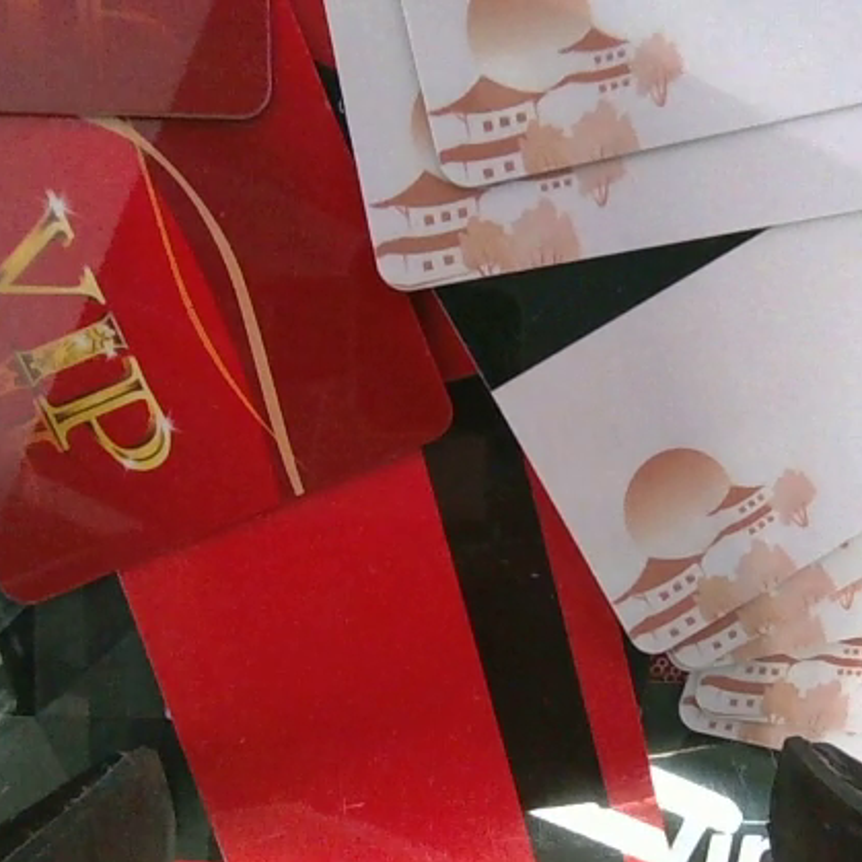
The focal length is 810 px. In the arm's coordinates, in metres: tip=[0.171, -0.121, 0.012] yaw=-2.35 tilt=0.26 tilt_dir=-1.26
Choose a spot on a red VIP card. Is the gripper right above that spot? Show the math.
Red VIP card: at (136, 334)
Where the gripper would land: (466, 769)
Gap right in the image ≈ -0.035 m
Gap up in the image ≈ 0.054 m
Image right, in the arm's axes = (cos(yaw), sin(yaw)) = (cos(-2.35), sin(-2.35)) = (-0.703, -0.711)
Image up, in the arm's axes = (-sin(yaw), cos(yaw)) = (0.711, -0.703)
Move = gap right * image right + gap up * image up = -0.035 * (-0.703, -0.711) + 0.054 * (0.711, -0.703) = (0.063, -0.013) m
New position = tip + move = (0.171, -0.121) + (0.063, -0.013) = (0.234, -0.134) m
Distance to move = sqrt(0.063^2 + (-0.013)^2) = 0.064 m
Lined up (within 0.02 m)? 0.064 >= 0.02, so no
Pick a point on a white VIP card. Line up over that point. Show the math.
White VIP card: at (537, 87)
Where the gripper would land: (466, 769)
Gap right in the image ≈ 0.008 m
Gap up in the image ≈ 0.078 m
Image right, in the arm's axes = (cos(yaw), sin(yaw)) = (cos(-2.35), sin(-2.35)) = (-0.703, -0.711)
Image up, in the arm's axes = (-sin(yaw), cos(yaw)) = (0.711, -0.703)
Move = gap right * image right + gap up * image up = 0.008 * (-0.703, -0.711) + 0.078 * (0.711, -0.703) = (0.050, -0.061) m
New position = tip + move = (0.171, -0.121) + (0.050, -0.061) = (0.221, -0.182) m
Distance to move = sqrt(0.050^2 + (-0.061)^2) = 0.079 m
Lined up already (within 0.02 m)? 0.079 >= 0.02, so no
